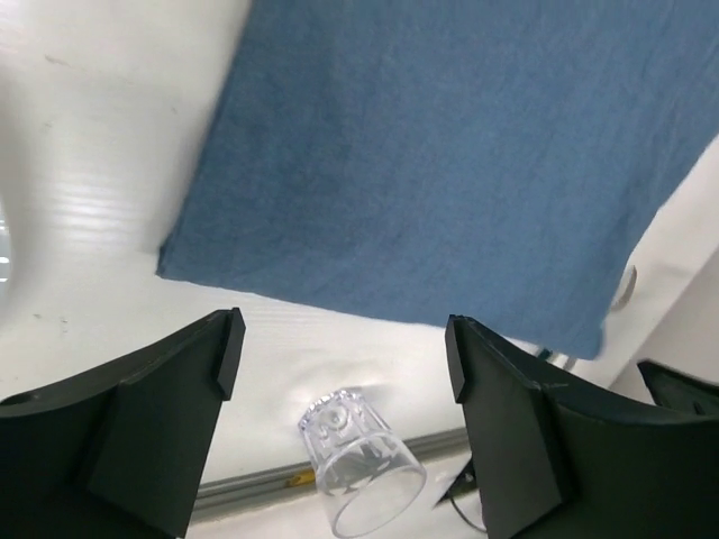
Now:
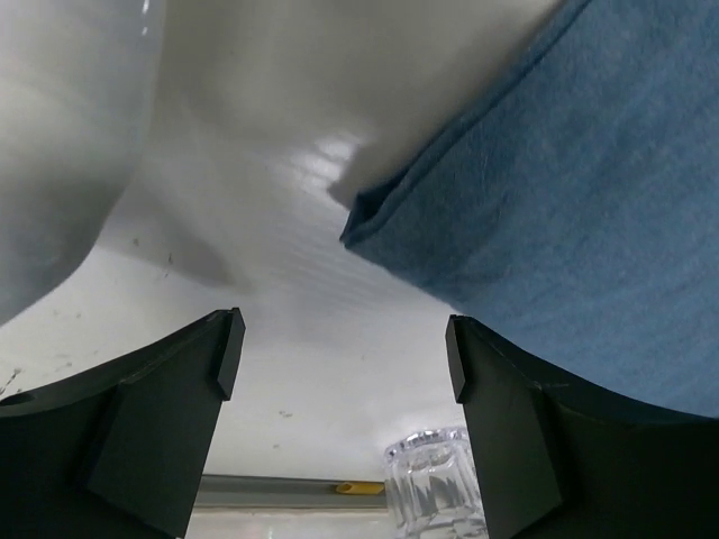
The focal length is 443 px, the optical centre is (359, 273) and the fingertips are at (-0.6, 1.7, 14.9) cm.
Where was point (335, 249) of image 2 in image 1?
[154, 282]
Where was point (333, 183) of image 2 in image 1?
[138, 243]
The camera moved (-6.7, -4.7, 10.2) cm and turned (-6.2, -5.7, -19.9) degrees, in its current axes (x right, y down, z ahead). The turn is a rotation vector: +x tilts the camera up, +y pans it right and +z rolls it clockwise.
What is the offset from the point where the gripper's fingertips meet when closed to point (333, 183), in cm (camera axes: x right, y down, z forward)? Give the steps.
Match in image 1: (138, 243)
Lens distortion: small
Corrected for the turn = (138, 243) rotated by (6.2, 5.7, 19.9) degrees = (216, 132)
Shift in x = 216 − 333 = -117 px
Pixels from centre = 216 − 359 = -143 px
Depth = (focal length × move right − pixels from centre × move ahead) / shift = (443 × (-6.7) − (-143) × 10.2) / (-117) = (-2968.1 − (-1458.6)) / (-117) = -1509.5 / (-117) = 12.9 cm
Right of the camera = (x − centre x) × depth / focal length = (333 − 359) × 12.9 / 443 = -0.8 cm
Down from the camera = (y − centre y) × depth / focal length = (183 − 273) × 12.9 / 443 = -2.6 cm
From the fingertips = (right, down, depth) − fingertips = (-0.8, -2.6, 12.9) − (-0.6, 1.7, 14.9) = (-0.2, -4.3, -2.0) cm
Is that point where the fingertips would close? no
